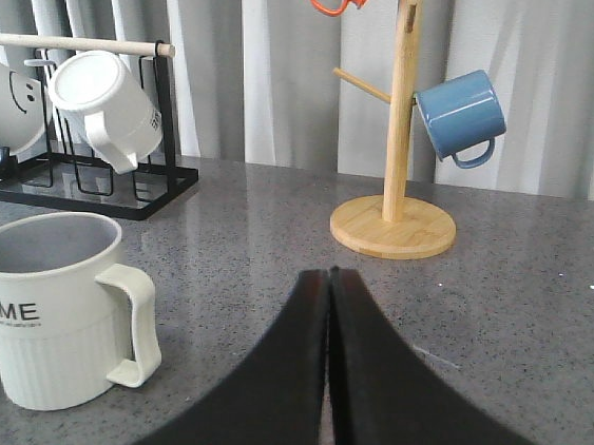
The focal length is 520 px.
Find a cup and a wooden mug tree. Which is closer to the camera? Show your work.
Cup: pixel (66, 330), depth: about 30.0 cm
Wooden mug tree: pixel (389, 226), depth: about 54.0 cm
Compare the depths: 30.0 < 54.0
Closer: cup
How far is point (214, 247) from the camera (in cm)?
51.3
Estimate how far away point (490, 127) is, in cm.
48.0
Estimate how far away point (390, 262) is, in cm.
49.5
